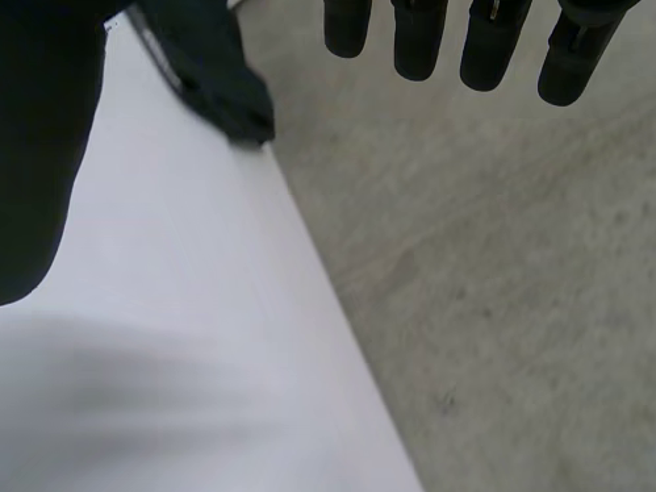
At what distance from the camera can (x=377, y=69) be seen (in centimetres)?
80.3

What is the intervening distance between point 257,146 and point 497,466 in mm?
532

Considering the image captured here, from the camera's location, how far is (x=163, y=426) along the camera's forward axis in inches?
11.07

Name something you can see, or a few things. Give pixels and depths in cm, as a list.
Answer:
- dark garment (214, 69): 66.3 cm

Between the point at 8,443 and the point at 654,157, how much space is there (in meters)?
0.675

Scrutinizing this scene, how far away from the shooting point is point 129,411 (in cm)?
26.7

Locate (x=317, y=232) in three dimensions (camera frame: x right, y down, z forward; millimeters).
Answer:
(-16, -20, 772)

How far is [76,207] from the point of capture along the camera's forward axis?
1.044 ft

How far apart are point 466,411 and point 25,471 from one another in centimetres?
51.8

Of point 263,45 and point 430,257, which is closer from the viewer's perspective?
point 430,257

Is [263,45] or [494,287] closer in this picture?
[494,287]

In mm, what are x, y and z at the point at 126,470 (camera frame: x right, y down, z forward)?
(-97, 108, 244)

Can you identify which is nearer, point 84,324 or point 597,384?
point 84,324

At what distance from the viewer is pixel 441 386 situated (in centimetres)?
63.8

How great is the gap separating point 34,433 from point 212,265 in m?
0.230

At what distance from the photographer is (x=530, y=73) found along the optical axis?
2.287 feet

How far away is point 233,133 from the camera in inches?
25.88

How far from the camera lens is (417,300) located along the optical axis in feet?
2.233
